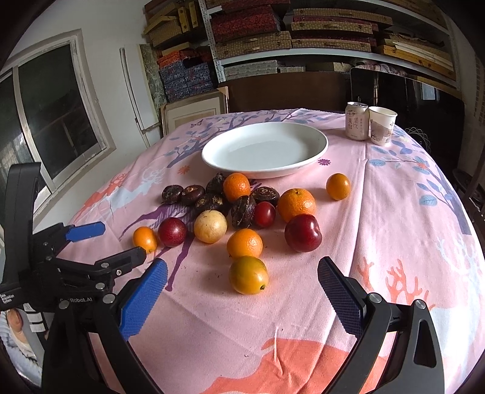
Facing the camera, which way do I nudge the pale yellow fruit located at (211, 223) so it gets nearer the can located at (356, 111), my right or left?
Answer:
Left.
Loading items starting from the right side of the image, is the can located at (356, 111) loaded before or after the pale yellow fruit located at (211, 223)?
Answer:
Before.
